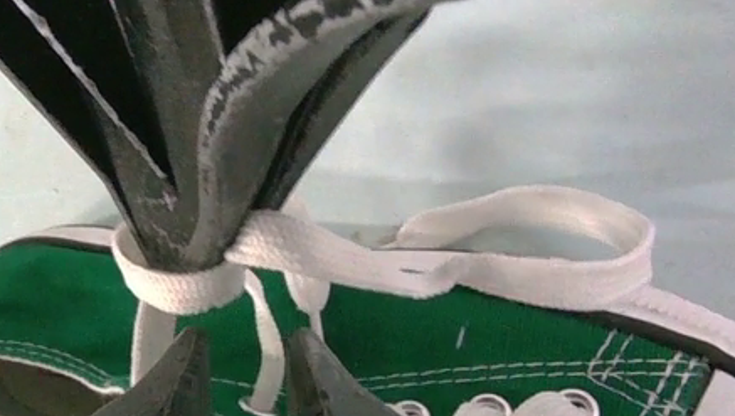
* **depth reading for the spot at <150, 218>:** 0.13 meters
* **farther one between the spot at <402, 312> and the spot at <308, 234>:** The spot at <402, 312>
* **the spot at <698, 53> z-depth:** 0.19 meters
* **more remote of the spot at <46, 66> and the spot at <500, 140>:** The spot at <500, 140>
* **distance between the spot at <46, 66> and the spot at <150, 218>:** 0.03 meters
* **lens-to-spot at <190, 270> distance:** 0.13 meters
